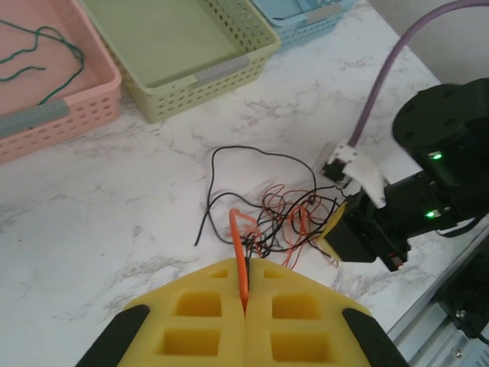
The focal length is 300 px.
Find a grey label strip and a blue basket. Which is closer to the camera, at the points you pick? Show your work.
Grey label strip: at (16, 122), depth ≈ 28.2 cm
Blue basket: at (299, 21), depth ≈ 43.7 cm
Depths: 28.2 < 43.7
Closer: grey label strip
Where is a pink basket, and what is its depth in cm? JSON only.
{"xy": [87, 105], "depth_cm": 33.3}
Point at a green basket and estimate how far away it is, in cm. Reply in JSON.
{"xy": [182, 53], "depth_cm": 46.3}
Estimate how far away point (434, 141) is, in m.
0.209
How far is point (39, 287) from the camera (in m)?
0.306
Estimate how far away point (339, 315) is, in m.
0.062
